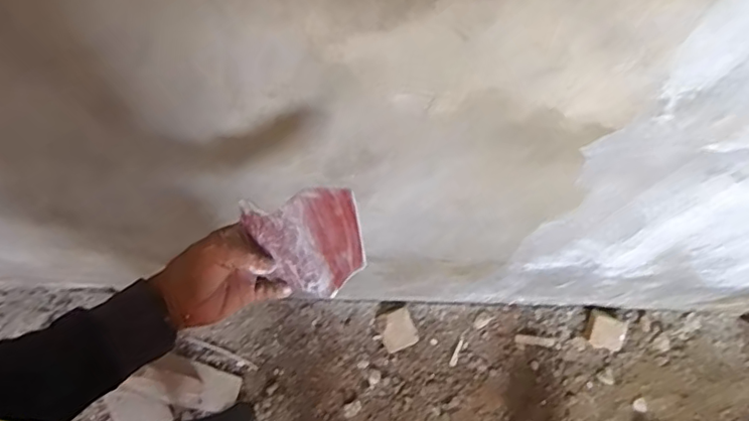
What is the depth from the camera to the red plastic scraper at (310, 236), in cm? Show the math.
Edges: (239, 222), (359, 222)
Real size parallel to the image plane ~ 11.7 cm
Size in pixels = 359 - 239 = 120 px
Focal length ~ 570 px
Distance from the camera = focal length * real size / size in pixels = 570 * 11.7 / 120 = 55.6 cm
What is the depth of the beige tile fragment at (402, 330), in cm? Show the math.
Edges: (390, 312), (405, 348)
Real size parallel to the image plane ~ 10.3 cm
Size in pixels = sqrt((405 - 390)**2 + (348 - 312)**2) = 39 px
Distance from the camera = focal length * real size / size in pixels = 570 * 10.3 / 39 = 150.5 cm
